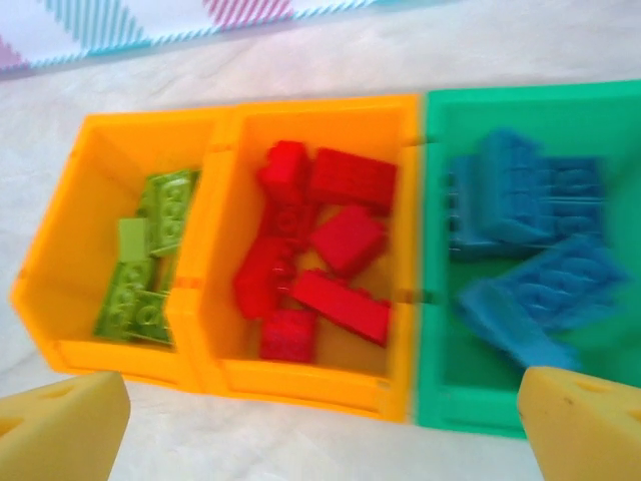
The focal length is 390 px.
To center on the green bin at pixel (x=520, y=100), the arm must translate right.
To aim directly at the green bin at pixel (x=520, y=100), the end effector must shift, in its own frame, up.
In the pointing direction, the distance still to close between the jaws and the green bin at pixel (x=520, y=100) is 15.8 cm.
